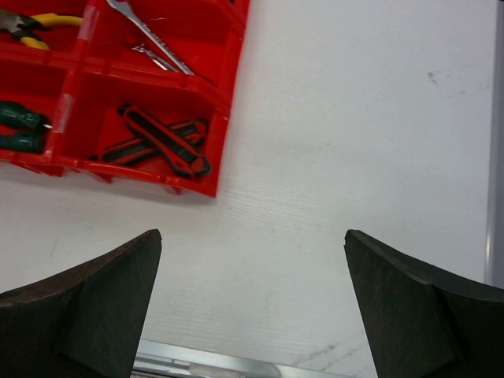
Operator: How far in front of the tool tip does the silver wrench at (156, 39) sit along the gripper's pointing direction, ignoring sideways offset? Answer in a sentence.
Robot: That'd be 32.3 cm.
Operator: Relative to where the hand is now, is the silver wrench at (156, 39) left or right? Tell me briefly.
Robot: left
